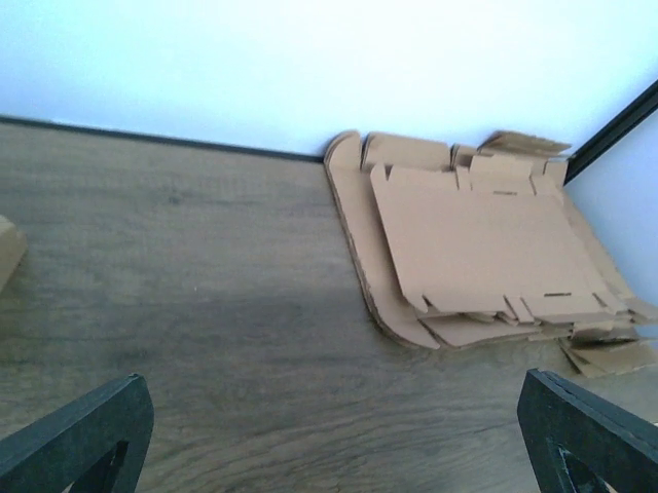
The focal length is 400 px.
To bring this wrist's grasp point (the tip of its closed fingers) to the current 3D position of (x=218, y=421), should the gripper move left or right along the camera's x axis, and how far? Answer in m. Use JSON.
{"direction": "left", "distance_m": 0.103}

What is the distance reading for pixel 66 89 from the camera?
18.08 inches

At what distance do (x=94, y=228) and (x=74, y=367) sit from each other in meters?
0.147

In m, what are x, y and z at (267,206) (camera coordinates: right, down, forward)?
(-0.085, -0.056, 0.523)

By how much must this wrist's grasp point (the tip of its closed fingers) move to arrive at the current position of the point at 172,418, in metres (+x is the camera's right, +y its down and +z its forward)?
(-0.139, 0.111, 0.249)

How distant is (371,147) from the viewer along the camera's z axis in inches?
24.76

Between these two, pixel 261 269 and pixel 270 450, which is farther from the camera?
pixel 261 269

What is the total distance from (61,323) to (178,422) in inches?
5.38

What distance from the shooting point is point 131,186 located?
461 mm

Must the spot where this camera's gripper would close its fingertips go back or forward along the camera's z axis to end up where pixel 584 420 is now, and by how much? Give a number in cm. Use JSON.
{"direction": "back", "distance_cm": 2.4}

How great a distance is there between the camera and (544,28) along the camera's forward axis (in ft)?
1.790

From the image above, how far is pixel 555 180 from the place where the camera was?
0.813 meters

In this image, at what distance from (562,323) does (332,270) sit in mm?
337

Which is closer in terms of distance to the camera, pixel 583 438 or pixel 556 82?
pixel 583 438

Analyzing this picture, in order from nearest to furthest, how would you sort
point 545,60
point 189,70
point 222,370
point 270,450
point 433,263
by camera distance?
point 270,450 → point 222,370 → point 189,70 → point 433,263 → point 545,60

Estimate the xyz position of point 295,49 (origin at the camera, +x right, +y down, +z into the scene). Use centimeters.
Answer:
(-4.6, -24.4, 48.7)

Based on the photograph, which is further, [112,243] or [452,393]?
[452,393]

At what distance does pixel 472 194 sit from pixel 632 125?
0.367 meters

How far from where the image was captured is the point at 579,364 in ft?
1.848

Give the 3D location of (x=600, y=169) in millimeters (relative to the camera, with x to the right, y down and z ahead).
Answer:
(534, -160, 795)

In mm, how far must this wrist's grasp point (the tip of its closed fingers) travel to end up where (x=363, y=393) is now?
354

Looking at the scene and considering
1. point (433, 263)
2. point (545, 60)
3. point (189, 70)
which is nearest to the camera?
point (189, 70)

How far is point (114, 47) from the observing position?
433 mm

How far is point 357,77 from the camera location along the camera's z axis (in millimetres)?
542

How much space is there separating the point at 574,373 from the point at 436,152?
395 mm

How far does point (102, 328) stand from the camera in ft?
1.193

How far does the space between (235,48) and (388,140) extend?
0.271 metres
